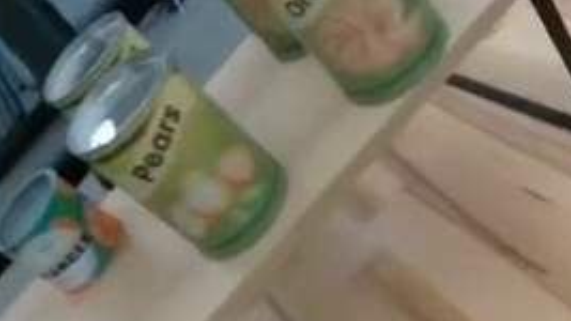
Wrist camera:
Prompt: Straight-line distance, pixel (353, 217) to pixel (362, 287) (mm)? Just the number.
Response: 73

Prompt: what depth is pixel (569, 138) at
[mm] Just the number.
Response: 481

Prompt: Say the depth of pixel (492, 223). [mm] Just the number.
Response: 475

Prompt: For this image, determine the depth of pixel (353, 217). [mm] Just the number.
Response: 567

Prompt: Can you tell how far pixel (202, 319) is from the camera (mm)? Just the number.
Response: 363

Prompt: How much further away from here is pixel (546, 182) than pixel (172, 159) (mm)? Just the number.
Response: 131

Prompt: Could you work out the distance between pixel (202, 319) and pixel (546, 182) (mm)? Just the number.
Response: 253

